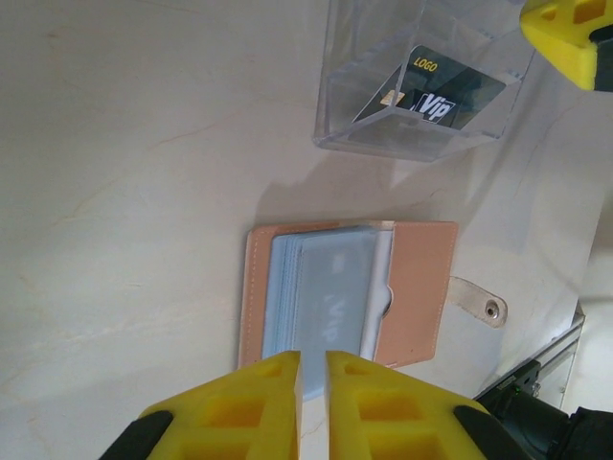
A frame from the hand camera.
distance camera to the card holder at pixel 421,287 (millimeters): 255
measured depth of point 1,309 (millimeters): 124
depth reading for the pale card at pixel 335,297 (millimeters): 206
closest between point 447,381 and point 564,225: point 447,381
more distant: point 70,248 or point 466,153: point 466,153
point 537,164 compared to point 351,229, nearer: point 351,229
d(the card holder at pixel 421,287, the pale card at pixel 335,297) (millimeters): 80
